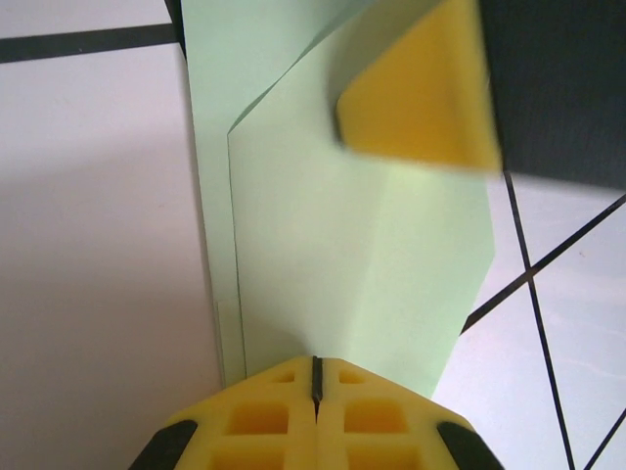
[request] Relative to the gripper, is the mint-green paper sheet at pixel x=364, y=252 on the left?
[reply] no
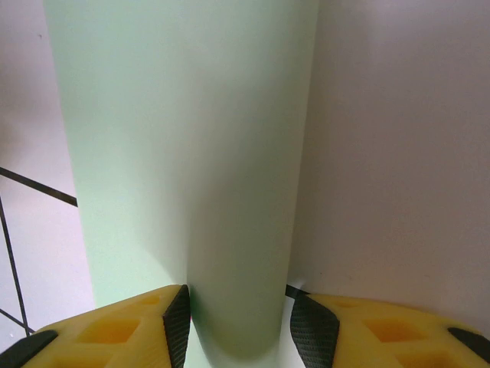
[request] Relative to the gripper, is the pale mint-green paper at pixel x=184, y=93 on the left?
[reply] yes
